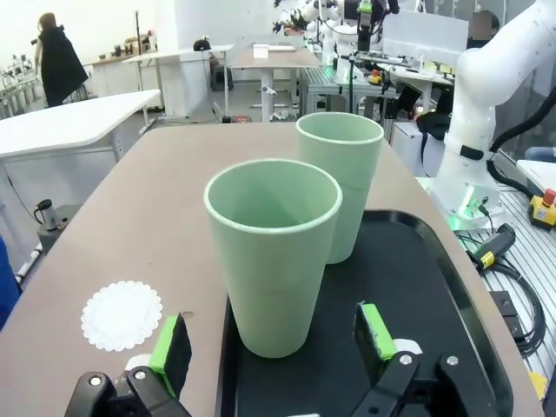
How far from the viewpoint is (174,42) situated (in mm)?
3238

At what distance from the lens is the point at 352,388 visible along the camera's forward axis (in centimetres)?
23.7

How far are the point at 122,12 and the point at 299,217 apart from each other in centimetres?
467.0

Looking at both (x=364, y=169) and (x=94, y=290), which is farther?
(x=94, y=290)

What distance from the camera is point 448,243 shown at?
39.5 centimetres

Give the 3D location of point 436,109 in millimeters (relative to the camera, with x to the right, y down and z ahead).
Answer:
(1357, -871, 2288)

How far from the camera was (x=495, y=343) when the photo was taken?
0.254 metres

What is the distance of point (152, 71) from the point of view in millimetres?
3446

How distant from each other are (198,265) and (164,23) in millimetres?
3804

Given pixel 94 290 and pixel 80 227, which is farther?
pixel 80 227

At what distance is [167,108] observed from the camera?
3.611 metres

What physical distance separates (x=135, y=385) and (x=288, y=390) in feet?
0.623

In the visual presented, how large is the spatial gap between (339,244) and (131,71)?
166.61 inches

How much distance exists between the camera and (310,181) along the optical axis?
226 millimetres

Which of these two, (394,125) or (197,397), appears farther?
(394,125)

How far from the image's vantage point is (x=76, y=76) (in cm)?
311.9

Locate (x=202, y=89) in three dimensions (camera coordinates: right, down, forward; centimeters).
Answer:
(-92.7, -162.7, 383.4)

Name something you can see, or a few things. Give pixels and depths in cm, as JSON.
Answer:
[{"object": "tray", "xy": [434, 296], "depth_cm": 31.7}, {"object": "coaster", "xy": [121, 314], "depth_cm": 30.1}]
